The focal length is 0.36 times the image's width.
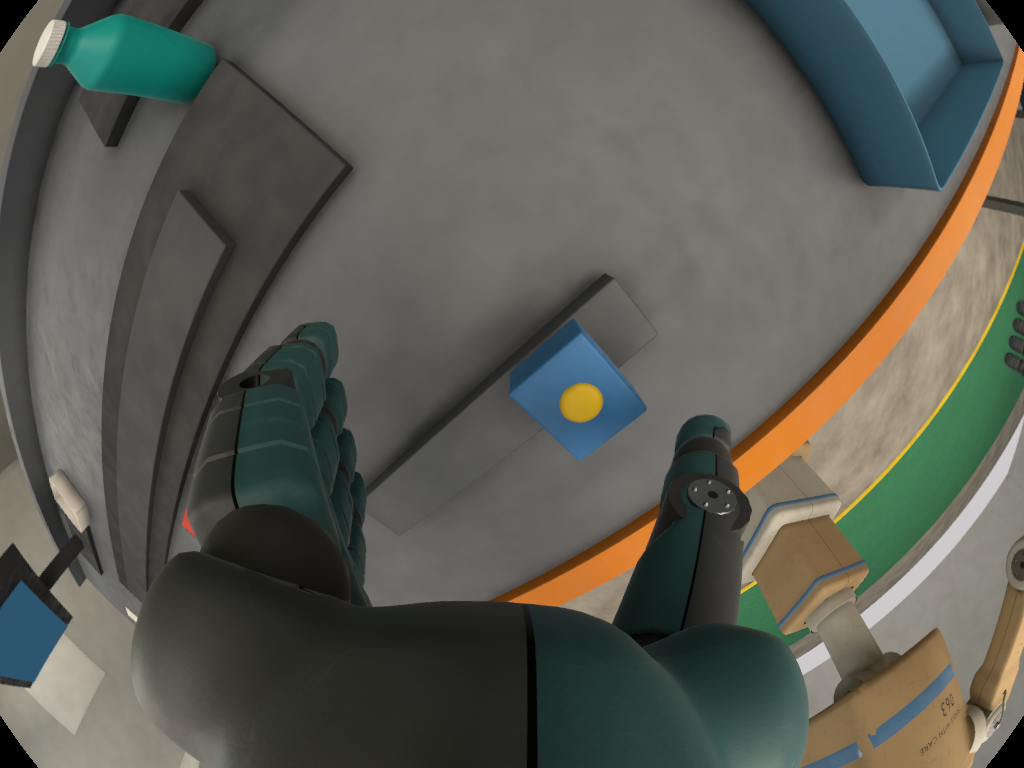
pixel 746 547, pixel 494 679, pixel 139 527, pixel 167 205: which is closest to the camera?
pixel 494 679

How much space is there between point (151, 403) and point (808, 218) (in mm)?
640

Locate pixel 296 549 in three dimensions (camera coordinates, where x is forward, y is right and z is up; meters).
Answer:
(0.042, -0.031, -0.023)

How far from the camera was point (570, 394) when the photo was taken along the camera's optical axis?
18.6 cm

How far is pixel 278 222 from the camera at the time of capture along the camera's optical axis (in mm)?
206

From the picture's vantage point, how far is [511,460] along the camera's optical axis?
0.986 ft

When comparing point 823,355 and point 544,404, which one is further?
point 823,355

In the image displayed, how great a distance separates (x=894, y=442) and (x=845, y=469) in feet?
1.663

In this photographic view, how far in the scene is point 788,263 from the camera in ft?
0.739

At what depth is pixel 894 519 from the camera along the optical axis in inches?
66.46

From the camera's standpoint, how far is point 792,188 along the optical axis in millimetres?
200

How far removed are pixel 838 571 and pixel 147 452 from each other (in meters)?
1.162

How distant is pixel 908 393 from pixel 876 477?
60.1cm

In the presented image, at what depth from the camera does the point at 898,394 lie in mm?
1232

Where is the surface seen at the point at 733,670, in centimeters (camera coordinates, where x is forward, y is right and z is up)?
(3.2, 3.0, -3.9)

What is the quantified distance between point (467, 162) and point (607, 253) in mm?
111

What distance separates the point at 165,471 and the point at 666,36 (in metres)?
0.676

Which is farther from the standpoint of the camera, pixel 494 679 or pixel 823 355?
pixel 823 355

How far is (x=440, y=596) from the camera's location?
38.9 cm

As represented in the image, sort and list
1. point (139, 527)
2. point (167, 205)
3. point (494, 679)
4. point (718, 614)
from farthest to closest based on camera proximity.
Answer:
point (139, 527), point (167, 205), point (718, 614), point (494, 679)

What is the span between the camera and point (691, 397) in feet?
0.901

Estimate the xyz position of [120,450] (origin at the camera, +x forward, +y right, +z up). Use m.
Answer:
(0.287, -0.530, -0.090)
